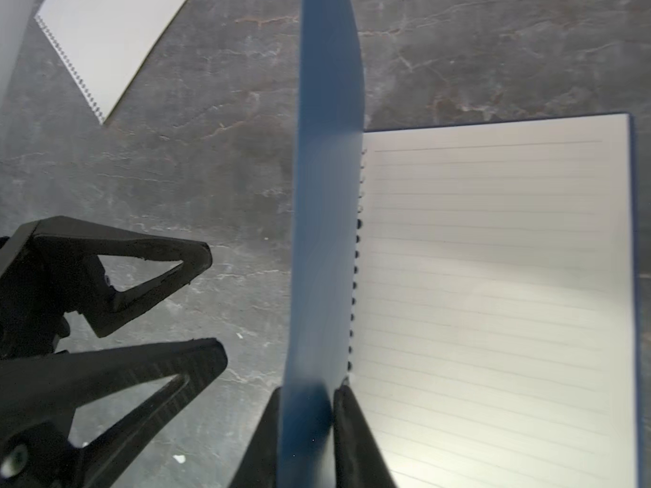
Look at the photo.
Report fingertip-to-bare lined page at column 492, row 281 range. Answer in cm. Approximately 13.3 cm.
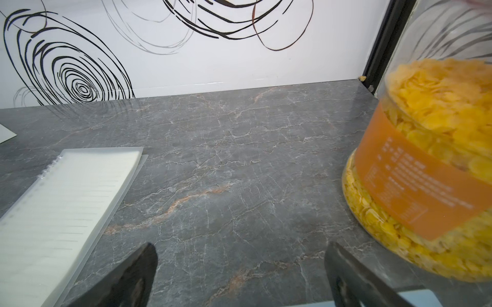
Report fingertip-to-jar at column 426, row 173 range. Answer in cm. Approximately 12.3 cm.
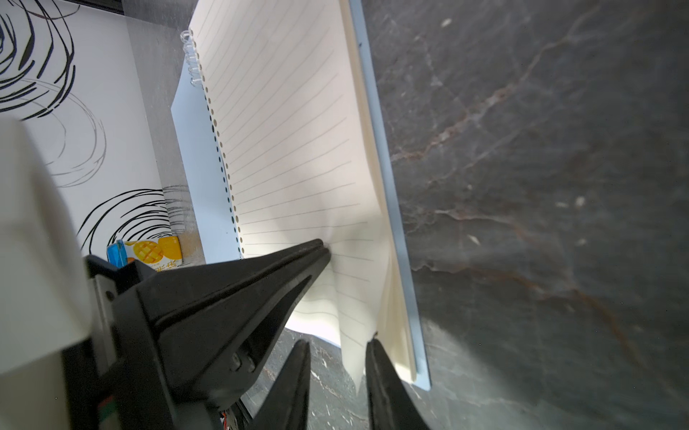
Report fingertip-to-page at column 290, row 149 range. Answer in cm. Approximately 10.2 cm.
